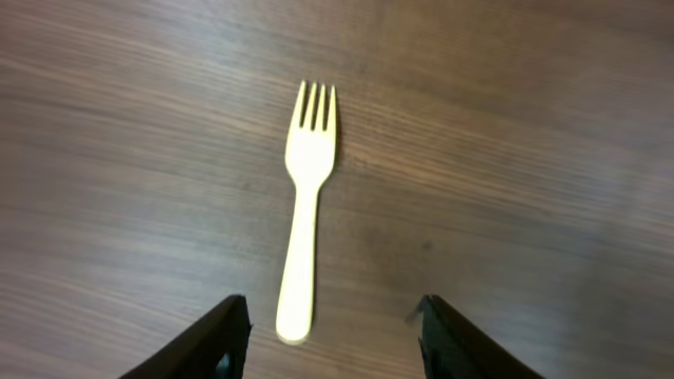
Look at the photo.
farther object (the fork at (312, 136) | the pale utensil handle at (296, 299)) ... the pale utensil handle
